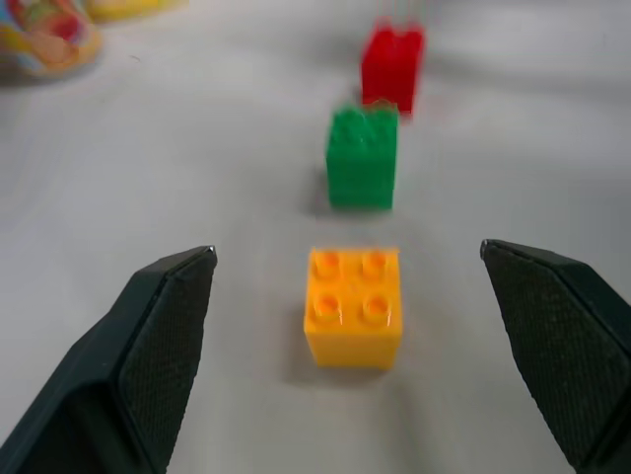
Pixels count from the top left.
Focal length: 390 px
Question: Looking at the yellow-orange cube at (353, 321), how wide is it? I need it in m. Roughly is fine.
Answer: In reality, the yellow-orange cube at (353, 321) is 0.03 m wide.

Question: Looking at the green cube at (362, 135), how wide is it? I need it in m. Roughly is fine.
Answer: In reality, the green cube at (362, 135) is 0.03 m wide.

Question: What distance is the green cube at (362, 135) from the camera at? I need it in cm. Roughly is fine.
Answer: Seen from the camera, the green cube at (362, 135) lies at a depth of 17 cm.

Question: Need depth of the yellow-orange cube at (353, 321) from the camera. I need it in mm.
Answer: The estimated depth of the yellow-orange cube at (353, 321) from the camera is 121 mm.

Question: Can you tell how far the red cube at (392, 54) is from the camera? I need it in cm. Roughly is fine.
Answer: Along the camera's viewing axis, the red cube at (392, 54) is 20 cm out.

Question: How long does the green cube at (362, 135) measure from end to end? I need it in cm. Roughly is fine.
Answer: The maximum extent of the green cube at (362, 135) is roughly 4 cm.

